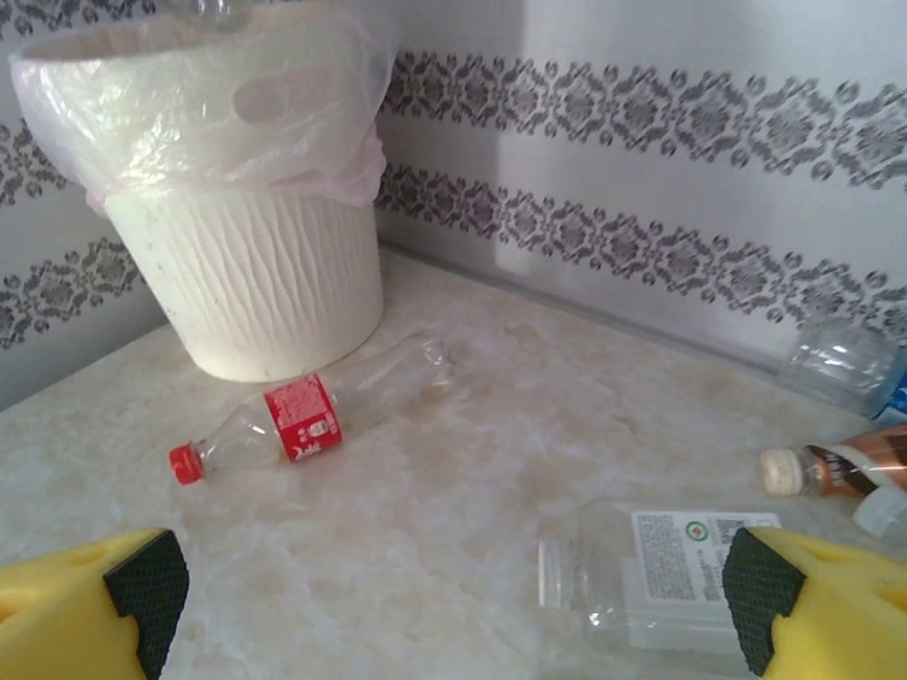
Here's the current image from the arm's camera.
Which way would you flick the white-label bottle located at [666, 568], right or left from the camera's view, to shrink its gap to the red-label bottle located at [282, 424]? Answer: left
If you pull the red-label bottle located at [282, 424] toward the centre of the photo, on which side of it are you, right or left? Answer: right
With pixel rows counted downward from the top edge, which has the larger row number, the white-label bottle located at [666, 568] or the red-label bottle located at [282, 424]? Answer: the white-label bottle
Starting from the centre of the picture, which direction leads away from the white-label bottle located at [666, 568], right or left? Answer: left
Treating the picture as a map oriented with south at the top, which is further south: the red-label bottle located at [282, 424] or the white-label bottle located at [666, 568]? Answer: the red-label bottle
